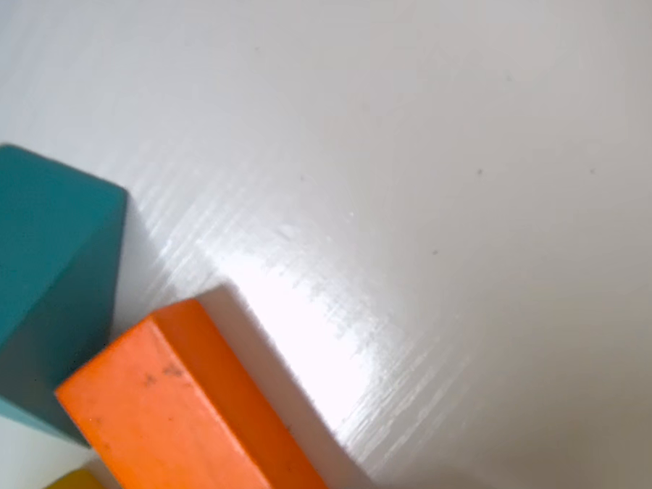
What's the range from the camera to point (x=245, y=429) in mm?
Answer:
~99 mm.
What's the range from the camera to point (x=164, y=72) in mm?
Answer:
~106 mm.
What's the range from the camera to point (x=230, y=255) in mm?
Answer:
~107 mm.
